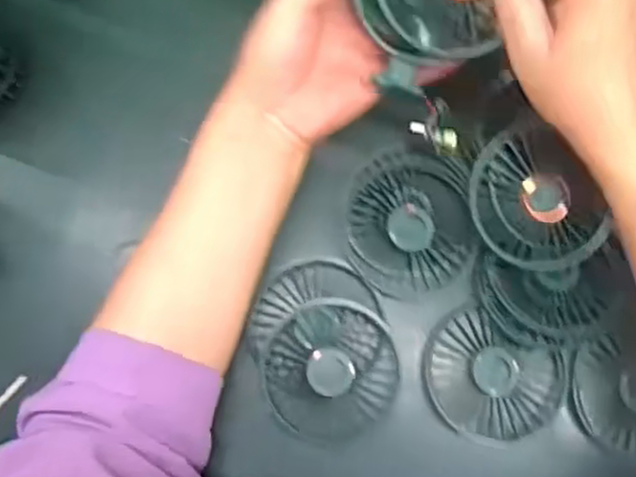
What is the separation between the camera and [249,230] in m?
0.41

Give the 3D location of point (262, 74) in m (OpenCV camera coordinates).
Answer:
(-0.029, -0.088, 0.386)

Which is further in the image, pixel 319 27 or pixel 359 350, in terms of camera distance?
pixel 359 350

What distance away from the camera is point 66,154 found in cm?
52.3

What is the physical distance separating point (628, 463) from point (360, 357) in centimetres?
18.0

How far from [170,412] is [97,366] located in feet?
0.16

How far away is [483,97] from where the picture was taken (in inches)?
17.77

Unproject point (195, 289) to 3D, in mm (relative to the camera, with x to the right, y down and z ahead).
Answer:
(-67, 28, 399)

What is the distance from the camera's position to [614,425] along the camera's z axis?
0.46 metres

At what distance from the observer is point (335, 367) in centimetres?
45.4

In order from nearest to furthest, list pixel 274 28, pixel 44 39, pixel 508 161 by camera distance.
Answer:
pixel 274 28
pixel 508 161
pixel 44 39

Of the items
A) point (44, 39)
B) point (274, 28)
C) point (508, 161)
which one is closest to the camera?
point (274, 28)

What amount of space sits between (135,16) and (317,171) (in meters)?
0.18

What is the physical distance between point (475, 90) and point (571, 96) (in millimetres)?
103

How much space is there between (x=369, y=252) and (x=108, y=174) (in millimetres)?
210

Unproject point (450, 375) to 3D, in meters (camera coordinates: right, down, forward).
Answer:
(0.087, 0.090, 0.476)

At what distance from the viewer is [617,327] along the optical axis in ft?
1.51

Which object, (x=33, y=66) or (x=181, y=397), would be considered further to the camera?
(x=33, y=66)

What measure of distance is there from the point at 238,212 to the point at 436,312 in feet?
0.51

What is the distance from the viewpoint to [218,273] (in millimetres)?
403

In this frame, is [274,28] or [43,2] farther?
[43,2]

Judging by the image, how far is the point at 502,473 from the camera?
18.86 inches

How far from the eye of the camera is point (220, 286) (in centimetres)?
40.6
